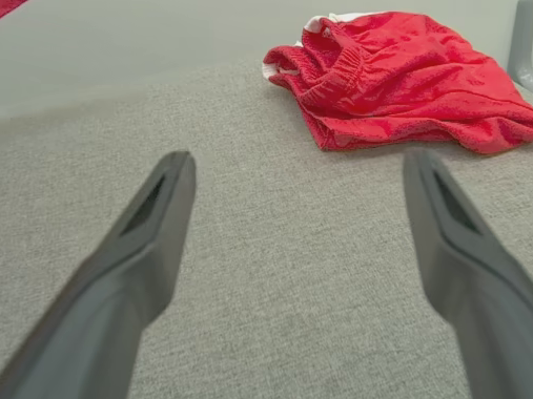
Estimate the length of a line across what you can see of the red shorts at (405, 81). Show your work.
Actual span ≈ 17.9 cm
Edges: (264, 78), (516, 85)
Apparent span = √((516 − 264)² + (85 − 78)²) = 252 px
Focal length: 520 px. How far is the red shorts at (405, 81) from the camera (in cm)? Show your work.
Distance from the camera = focal length × actual span ÷ apparent span = 520 × 17.9 ÷ 252 = 36.9 cm
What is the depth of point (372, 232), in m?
0.276
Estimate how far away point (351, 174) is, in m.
0.317
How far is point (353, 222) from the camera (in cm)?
28.3
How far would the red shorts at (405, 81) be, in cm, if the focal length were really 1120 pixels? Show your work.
Distance from the camera = focal length × actual span ÷ apparent span = 1120 × 17.9 ÷ 252 = 79.6 cm
